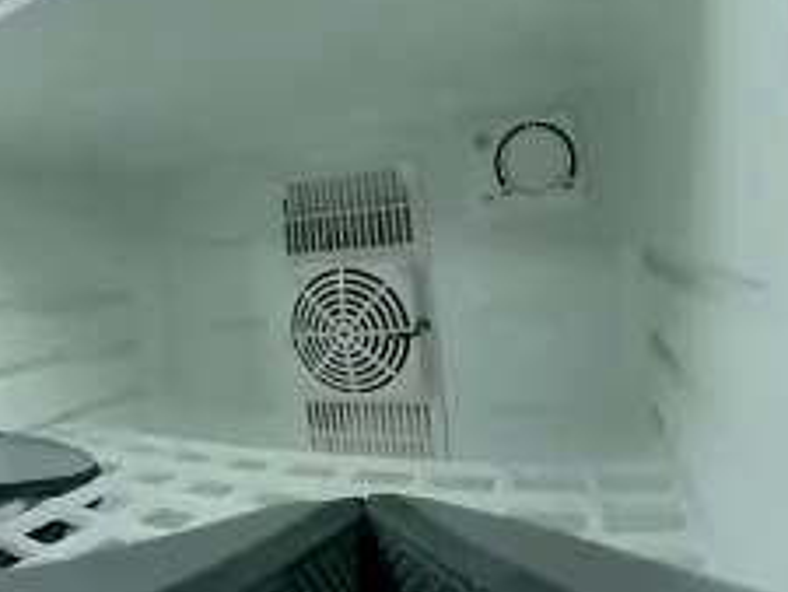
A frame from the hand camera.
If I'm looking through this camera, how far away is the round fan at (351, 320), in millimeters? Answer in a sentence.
Relative to the camera, the round fan at (351, 320) sits at a depth of 368 millimeters.
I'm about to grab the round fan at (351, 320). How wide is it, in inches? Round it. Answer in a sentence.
The round fan at (351, 320) measures 4 inches across.
